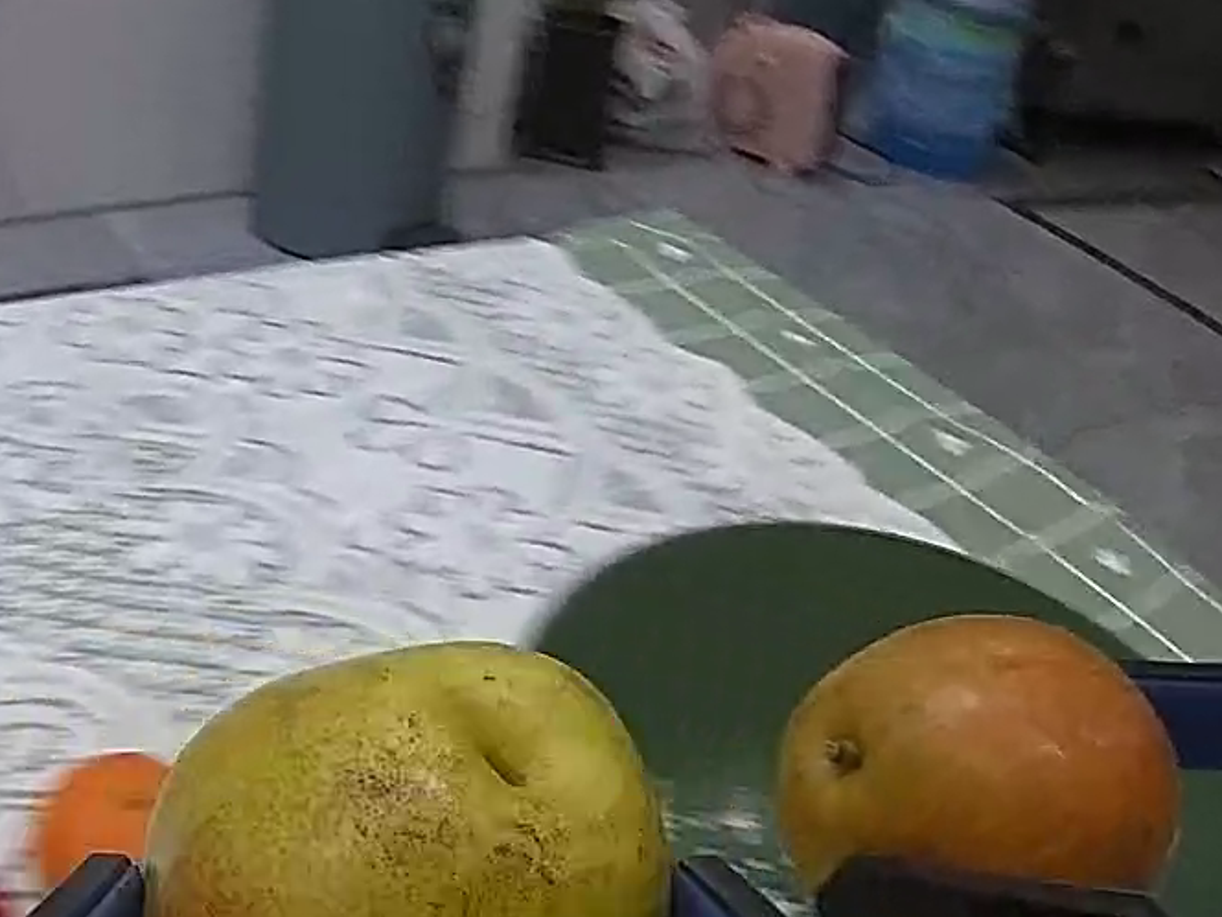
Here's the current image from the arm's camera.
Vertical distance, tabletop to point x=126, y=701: 0.0 inches.
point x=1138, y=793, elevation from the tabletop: 6.0 inches.
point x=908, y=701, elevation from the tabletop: 6.1 inches.
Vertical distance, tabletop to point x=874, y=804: 5.6 inches.
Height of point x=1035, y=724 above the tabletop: 6.3 inches.
